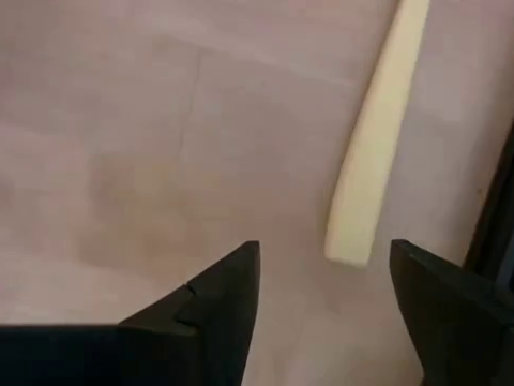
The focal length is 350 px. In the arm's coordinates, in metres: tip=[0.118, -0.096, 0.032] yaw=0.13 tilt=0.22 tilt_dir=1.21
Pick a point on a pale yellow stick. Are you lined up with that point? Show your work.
Pale yellow stick: at (366, 167)
Going straight down, the gripper lands at: (305, 222)
Error right in the image ≈ 0.024 m
Error up in the image ≈ 0.024 m
Image right, in the arm's axes = (cos(yaw), sin(yaw)) = (cos(0.13), sin(0.13)) = (0.992, 0.130)
Image up, in the arm's axes = (-sin(yaw), cos(yaw)) = (-0.130, 0.992)
Move = error right × image right + error up × image up = 0.024 × (0.992, 0.130) + 0.024 × (-0.130, 0.992) = (0.021, 0.027) m
New position = tip + move = (0.118, -0.096) + (0.021, 0.027) = (0.139, -0.069) m
Length of the move = √(0.021² + 0.027²) = 0.034 m
Lined up (within 0.02 m)? 0.034 ≥ 0.02, so no
